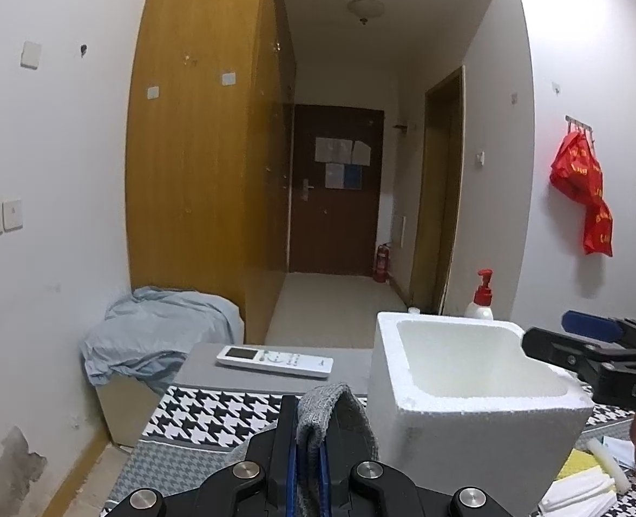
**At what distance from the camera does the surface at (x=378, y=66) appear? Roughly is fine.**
3.5 m

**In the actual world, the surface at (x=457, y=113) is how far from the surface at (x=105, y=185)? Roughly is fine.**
2.3 m

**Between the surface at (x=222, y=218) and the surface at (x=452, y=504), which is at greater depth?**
the surface at (x=222, y=218)

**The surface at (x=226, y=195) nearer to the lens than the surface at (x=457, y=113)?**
yes

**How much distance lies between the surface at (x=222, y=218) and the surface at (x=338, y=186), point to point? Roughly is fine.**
2.6 m

